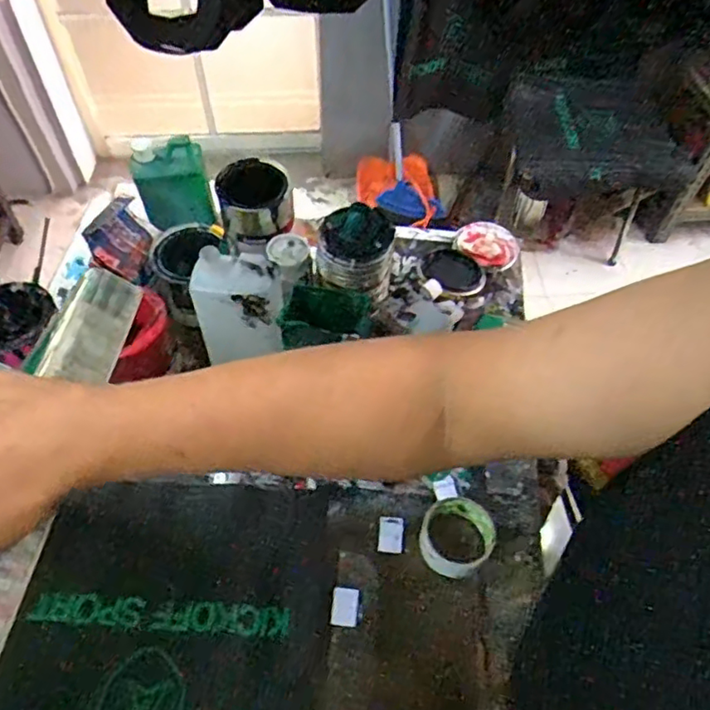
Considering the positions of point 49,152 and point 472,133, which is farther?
point 49,152

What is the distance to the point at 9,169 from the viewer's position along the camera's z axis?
2033 mm

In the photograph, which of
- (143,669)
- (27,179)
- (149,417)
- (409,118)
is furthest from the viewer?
(27,179)

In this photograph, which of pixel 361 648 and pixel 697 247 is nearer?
pixel 361 648

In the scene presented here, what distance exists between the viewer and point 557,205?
2129 mm

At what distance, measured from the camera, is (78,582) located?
689mm

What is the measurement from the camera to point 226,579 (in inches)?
28.10

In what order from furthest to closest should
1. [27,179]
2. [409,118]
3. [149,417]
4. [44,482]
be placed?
[27,179] → [409,118] → [149,417] → [44,482]

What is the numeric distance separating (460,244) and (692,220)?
61.99 inches

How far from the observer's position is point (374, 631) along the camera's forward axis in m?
0.697

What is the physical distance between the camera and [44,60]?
204.8 centimetres

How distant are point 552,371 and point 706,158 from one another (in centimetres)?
198.8

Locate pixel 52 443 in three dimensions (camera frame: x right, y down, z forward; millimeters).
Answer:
(-151, 44, 305)

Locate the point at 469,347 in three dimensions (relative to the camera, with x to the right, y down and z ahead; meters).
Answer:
(0.072, -0.005, 0.383)

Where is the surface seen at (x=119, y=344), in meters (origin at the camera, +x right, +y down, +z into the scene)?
(-0.153, -0.007, 0.398)

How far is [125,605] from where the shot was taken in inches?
27.07

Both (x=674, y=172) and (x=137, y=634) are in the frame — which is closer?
(x=137, y=634)

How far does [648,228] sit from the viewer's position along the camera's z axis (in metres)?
2.167

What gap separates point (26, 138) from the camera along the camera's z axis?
2078mm

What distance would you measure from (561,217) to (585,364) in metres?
2.000

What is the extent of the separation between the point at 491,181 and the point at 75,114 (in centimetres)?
152.8

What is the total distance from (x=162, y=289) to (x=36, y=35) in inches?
67.36

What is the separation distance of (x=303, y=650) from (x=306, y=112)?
6.711ft
